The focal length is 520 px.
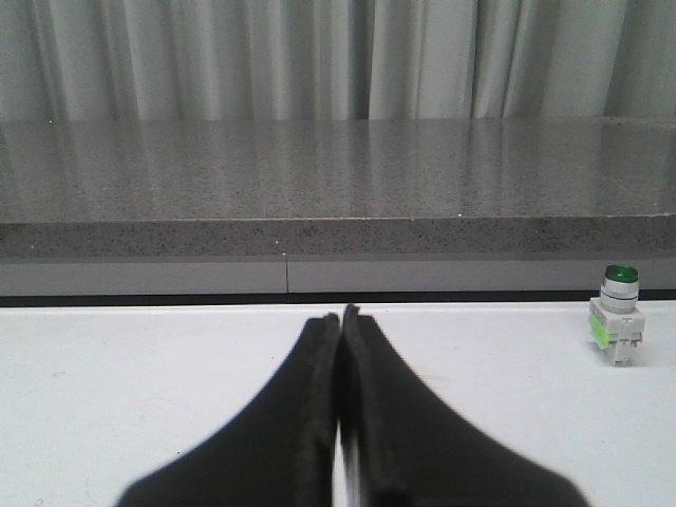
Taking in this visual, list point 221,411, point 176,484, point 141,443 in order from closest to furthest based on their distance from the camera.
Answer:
point 176,484 → point 141,443 → point 221,411

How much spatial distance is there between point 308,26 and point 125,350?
0.799 meters

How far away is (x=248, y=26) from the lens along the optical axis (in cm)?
106.5

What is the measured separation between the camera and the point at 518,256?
52.5cm

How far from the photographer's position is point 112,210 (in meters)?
0.544

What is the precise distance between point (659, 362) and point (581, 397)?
0.095 m

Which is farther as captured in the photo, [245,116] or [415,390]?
[245,116]

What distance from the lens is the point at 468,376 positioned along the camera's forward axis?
0.428m

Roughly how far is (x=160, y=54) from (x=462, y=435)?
1137 mm

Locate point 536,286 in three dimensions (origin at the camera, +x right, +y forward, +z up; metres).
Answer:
(0.205, 0.541, -0.059)

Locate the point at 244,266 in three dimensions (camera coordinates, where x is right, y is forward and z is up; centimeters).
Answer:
(-9.8, 53.7, -3.8)

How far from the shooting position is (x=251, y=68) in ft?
3.592

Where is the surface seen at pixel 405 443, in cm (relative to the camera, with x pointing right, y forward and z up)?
(0.9, 6.8, -2.8)

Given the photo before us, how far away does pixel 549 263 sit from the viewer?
0.523 m

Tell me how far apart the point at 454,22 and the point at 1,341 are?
904 mm

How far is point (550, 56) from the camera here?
43.22 inches

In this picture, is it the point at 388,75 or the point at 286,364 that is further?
the point at 388,75

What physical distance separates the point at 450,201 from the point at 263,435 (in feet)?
1.675

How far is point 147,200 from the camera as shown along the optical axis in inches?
22.62

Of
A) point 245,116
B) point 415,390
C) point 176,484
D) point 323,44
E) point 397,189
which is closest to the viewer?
point 176,484

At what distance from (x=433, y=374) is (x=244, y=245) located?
22.2 cm

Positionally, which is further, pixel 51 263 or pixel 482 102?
pixel 482 102

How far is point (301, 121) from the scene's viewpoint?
1.093 metres
